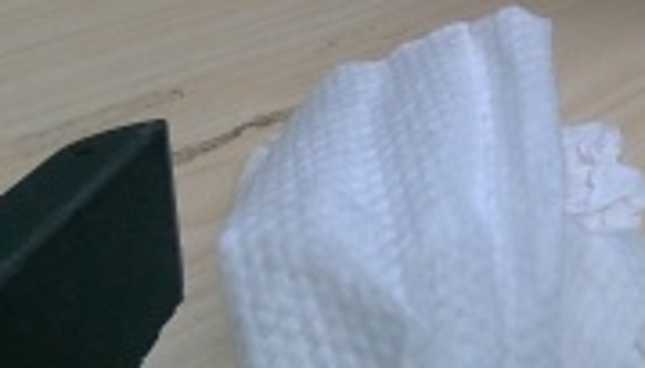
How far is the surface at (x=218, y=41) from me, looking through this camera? I'd say 24.8cm.
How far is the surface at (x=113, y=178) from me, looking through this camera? I'd say 8.5cm.
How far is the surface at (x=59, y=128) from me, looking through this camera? I'd say 22.7cm.
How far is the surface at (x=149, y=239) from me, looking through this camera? I'd say 9.4cm.
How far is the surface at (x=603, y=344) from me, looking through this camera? I'd say 14.4cm.
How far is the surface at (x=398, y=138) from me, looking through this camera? I'd say 15.2cm.
